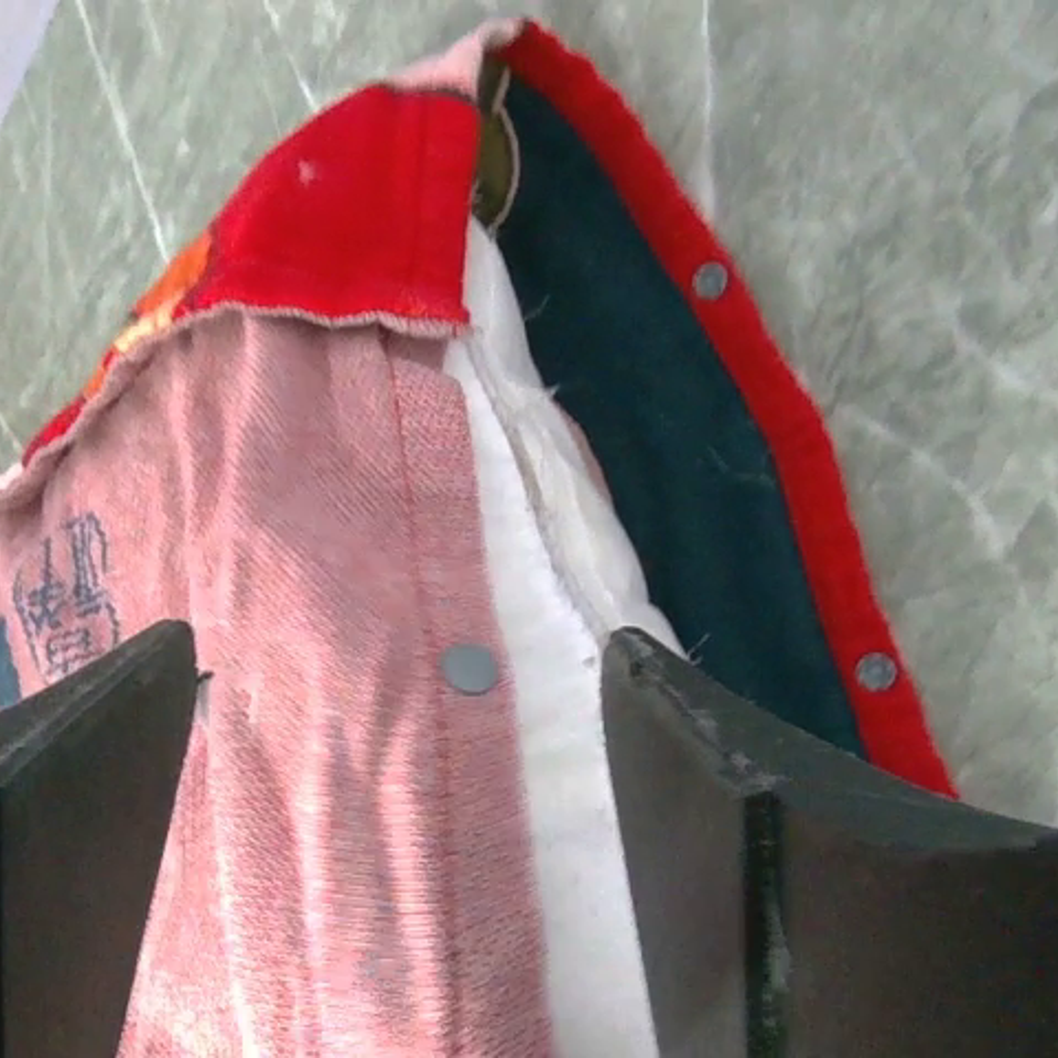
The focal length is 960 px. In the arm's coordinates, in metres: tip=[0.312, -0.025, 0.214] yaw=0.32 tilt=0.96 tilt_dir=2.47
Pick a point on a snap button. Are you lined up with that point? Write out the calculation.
Snap button: pixel (468, 662)
Going straight down, the gripper lands at: (799, 527)
Offset right in the image ≈ -0.019 m
Offset up in the image ≈ -0.015 m
Image right, in the arm's axes = (cos(yaw), sin(yaw)) = (cos(0.32), sin(0.32)) = (0.949, 0.315)
Image up, in the arm's axes = (-sin(yaw), cos(yaw)) = (-0.315, 0.949)
Move = offset right · image right + offset up · image up = -0.019 · (0.949, 0.315) + (-0.015) · (-0.315, 0.949) = (-0.013, -0.020) m
Target = tip + move = (0.312, -0.025) + (-0.013, -0.020) = (0.299, -0.045) m
Distance to move = √((-0.013)² + (-0.020)²) = 0.024 m
Lined up (within 0.02 m)? 0.024 ≥ 0.02, so no
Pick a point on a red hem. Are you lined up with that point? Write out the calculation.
Red hem: pixel (889, 710)
Going straight down, the gripper lands at: (799, 527)
Offset right in the image ≈ 0.028 m
Offset up in the image ≈ -0.055 m
Image right, in the arm's axes = (cos(yaw), sin(yaw)) = (cos(0.32), sin(0.32)) = (0.949, 0.315)
Image up, in the arm's axes = (-sin(yaw), cos(yaw)) = (-0.315, 0.949)
Move = offset right · image right + offset up · image up = 0.028 · (0.949, 0.315) + (-0.055) · (-0.315, 0.949) = (0.044, -0.043) m
Target = tip + move = (0.312, -0.025) + (0.044, -0.043) = (0.356, -0.068) m
Distance to move = √(0.044² + (-0.043)²) = 0.062 m
Lined up (within 0.02 m)? 0.062 ≥ 0.02, so no
